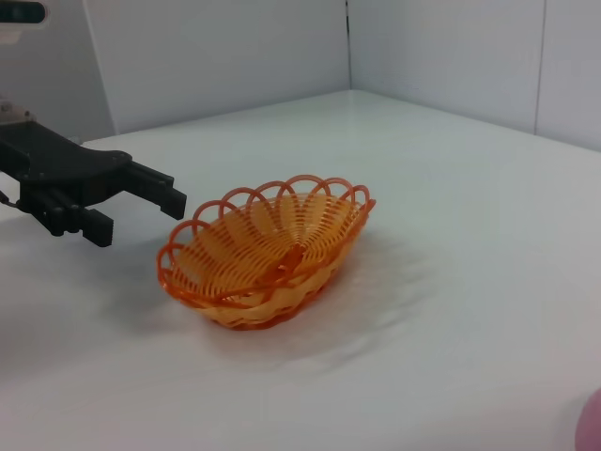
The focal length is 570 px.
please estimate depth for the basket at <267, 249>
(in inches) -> 15.7in
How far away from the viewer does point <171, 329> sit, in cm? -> 35.5cm
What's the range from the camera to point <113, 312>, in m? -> 0.381m
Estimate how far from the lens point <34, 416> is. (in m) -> 0.295m
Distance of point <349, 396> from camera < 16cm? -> no
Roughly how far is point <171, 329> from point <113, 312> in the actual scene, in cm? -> 5.2cm
